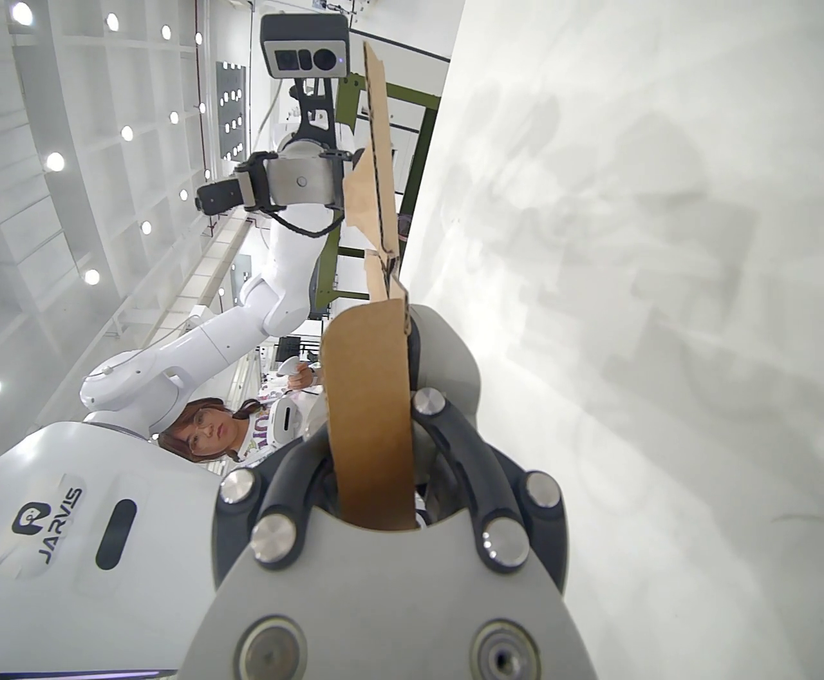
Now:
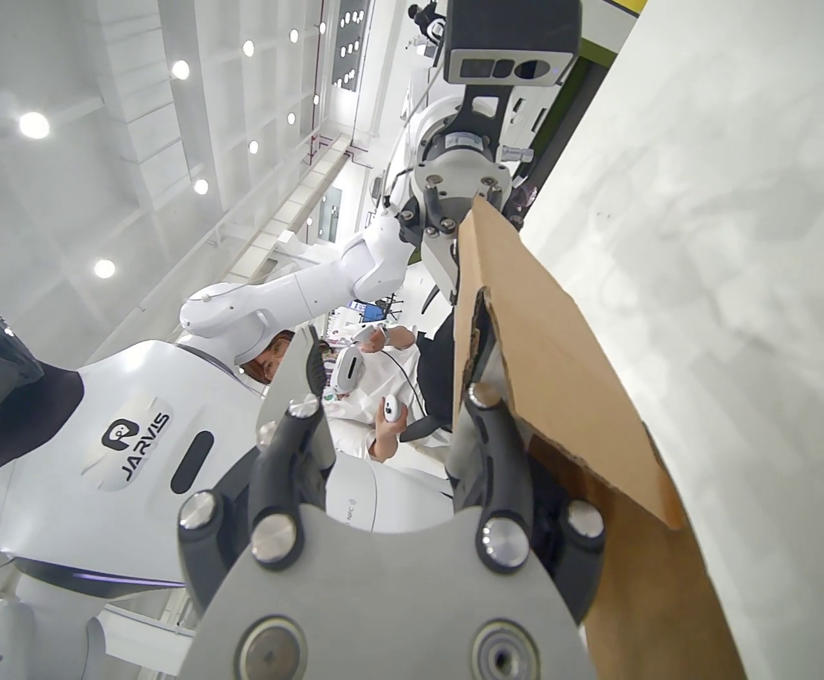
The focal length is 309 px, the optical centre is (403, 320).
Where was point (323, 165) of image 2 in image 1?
[226, 234]
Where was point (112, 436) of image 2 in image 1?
[23, 522]
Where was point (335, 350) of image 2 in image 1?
[266, 406]
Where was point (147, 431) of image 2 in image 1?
[59, 509]
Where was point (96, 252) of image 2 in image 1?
out of view
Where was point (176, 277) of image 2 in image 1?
[75, 381]
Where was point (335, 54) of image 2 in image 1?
[219, 130]
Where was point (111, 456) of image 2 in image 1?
[25, 542]
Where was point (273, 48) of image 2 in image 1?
[154, 131]
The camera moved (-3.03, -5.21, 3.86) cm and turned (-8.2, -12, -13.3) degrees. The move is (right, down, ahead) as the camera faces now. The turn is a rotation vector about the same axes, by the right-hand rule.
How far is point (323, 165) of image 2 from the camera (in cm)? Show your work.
Match in image 1: (226, 234)
Lens distortion: small
With the camera's turn undone = (226, 234) rotated by (8.2, 12, 13.3) degrees = (324, 163)
Disparity in y = 163 - 165 = -2 px, too small to triangulate
Depth ≈ 643.1 cm
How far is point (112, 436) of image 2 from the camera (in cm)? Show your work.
Match in image 1: (23, 522)
Lens distortion: too large to triangulate
Depth ≈ 29.9 cm
